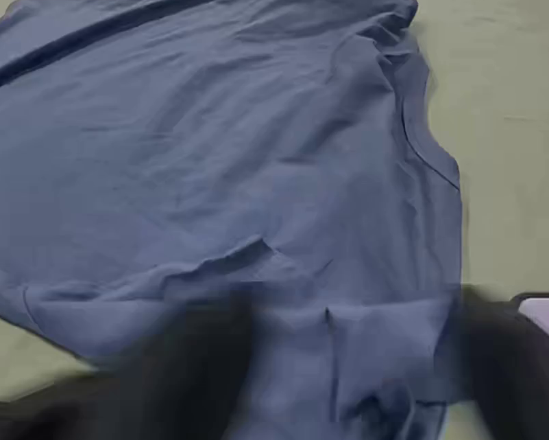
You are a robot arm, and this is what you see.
Measured from the camera, the closer of the spot at x=334, y=262 and the spot at x=304, y=75 is the spot at x=334, y=262.
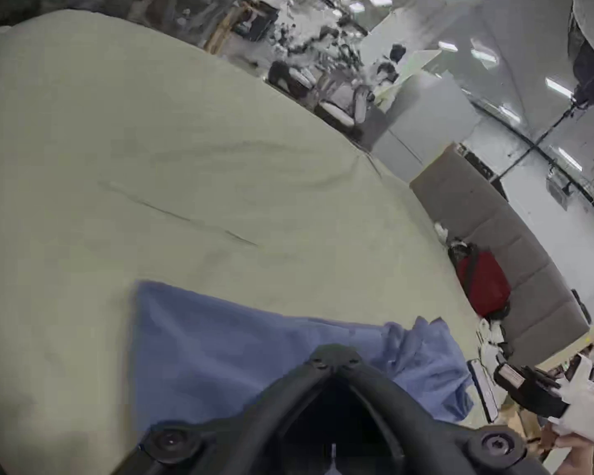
Measured from the camera, the closer of the spot at x=176, y=190 and the spot at x=134, y=249 is the spot at x=134, y=249.
